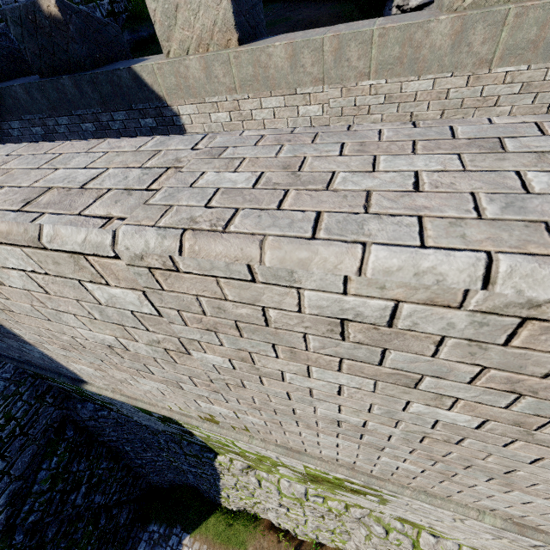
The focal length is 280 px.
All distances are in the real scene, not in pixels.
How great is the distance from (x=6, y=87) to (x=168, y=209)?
7.45 metres

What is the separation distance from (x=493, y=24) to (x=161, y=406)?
5529 millimetres

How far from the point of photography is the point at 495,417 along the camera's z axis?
1.04 meters

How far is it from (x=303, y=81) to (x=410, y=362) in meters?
4.21

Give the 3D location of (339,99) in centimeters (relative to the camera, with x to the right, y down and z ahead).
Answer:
(92, -249, 390)

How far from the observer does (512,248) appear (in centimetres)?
64

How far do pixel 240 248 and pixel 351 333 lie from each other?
46cm

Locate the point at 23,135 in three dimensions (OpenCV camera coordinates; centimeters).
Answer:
(-570, -317, 624)

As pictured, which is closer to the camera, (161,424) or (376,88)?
(376,88)

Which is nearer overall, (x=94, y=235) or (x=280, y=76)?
(x=94, y=235)

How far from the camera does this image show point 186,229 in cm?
91

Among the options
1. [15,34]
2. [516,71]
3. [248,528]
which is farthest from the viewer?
[248,528]

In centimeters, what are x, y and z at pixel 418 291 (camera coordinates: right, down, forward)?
(37, 4, 70)

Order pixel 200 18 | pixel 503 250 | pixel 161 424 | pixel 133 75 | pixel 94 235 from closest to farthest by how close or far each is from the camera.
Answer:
pixel 503 250, pixel 94 235, pixel 200 18, pixel 133 75, pixel 161 424

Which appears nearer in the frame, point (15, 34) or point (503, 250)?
point (503, 250)

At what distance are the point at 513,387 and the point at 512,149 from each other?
791 mm

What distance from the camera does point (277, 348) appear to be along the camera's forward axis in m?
1.17

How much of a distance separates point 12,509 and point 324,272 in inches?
562

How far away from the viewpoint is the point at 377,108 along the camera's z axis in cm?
385

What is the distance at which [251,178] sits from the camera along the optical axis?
3.60 feet

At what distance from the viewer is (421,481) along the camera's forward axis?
2.04m

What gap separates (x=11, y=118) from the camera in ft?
19.6

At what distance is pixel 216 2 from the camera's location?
3748 mm
